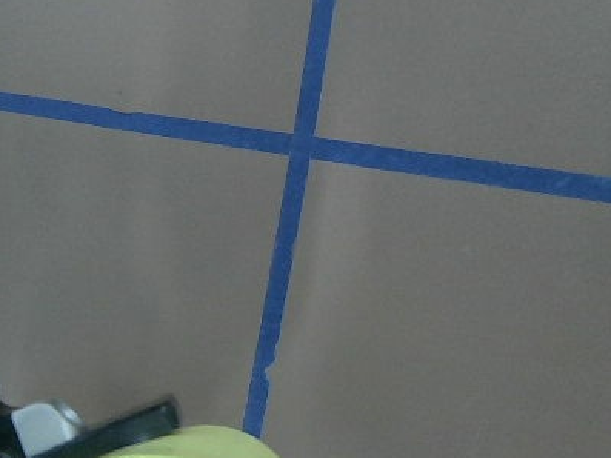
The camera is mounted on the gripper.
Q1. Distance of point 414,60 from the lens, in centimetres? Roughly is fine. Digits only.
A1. 31

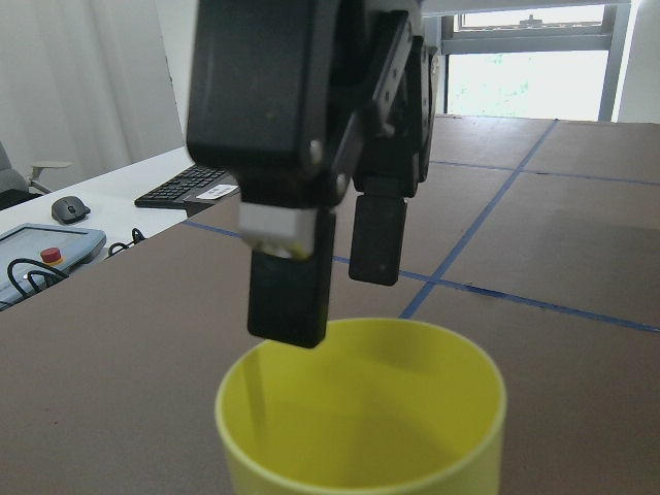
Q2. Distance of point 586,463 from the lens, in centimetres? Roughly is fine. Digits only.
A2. 31

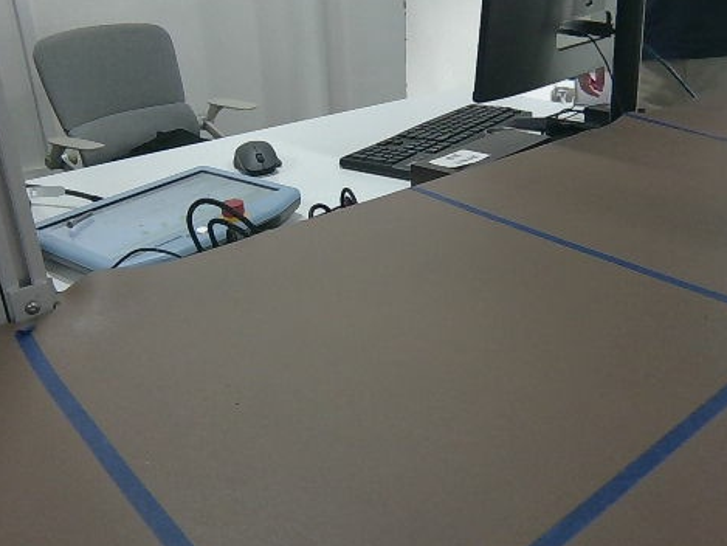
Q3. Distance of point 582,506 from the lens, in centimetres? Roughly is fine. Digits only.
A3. 34

